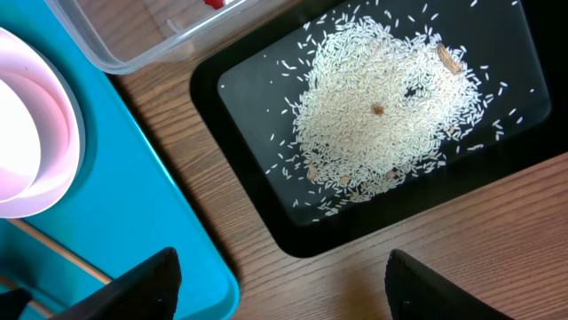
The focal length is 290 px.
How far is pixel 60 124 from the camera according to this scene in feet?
0.847

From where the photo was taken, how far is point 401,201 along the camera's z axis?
27.1 centimetres

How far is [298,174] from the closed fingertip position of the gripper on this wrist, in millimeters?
185

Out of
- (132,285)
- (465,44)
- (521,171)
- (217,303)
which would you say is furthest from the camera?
(217,303)

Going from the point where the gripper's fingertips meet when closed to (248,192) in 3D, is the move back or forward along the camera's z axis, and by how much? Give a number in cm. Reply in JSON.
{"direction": "forward", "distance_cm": 17.7}

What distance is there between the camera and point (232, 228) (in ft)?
0.992

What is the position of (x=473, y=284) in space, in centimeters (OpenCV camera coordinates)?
(20.4, 13.3, 30.3)

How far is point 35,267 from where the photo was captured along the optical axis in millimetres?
330

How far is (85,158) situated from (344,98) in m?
0.261

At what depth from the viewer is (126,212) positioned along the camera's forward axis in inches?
11.89

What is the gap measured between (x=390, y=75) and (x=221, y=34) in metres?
0.151

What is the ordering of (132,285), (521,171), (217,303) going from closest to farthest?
1. (132,285)
2. (521,171)
3. (217,303)

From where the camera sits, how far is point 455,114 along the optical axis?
0.832 ft

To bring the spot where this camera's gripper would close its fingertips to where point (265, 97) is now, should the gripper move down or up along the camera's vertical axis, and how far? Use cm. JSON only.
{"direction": "up", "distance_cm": 9.0}

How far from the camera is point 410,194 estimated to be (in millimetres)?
271

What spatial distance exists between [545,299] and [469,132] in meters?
0.208

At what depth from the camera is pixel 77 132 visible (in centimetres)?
26.1

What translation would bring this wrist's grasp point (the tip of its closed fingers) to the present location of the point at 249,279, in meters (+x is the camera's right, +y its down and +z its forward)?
(-0.035, 0.099, 0.225)

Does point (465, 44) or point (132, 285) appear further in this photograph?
point (465, 44)

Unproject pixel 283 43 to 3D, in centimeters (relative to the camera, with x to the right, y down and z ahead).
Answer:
(0.2, -9.9, 24.6)

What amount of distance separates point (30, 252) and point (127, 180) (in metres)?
0.157

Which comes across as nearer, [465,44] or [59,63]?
[465,44]

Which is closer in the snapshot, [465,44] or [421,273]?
[421,273]

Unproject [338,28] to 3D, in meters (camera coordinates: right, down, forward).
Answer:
(0.048, -0.109, 0.240)

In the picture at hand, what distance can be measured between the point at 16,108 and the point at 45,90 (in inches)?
1.65

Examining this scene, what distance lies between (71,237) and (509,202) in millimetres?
456

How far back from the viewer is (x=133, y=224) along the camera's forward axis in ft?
1.002
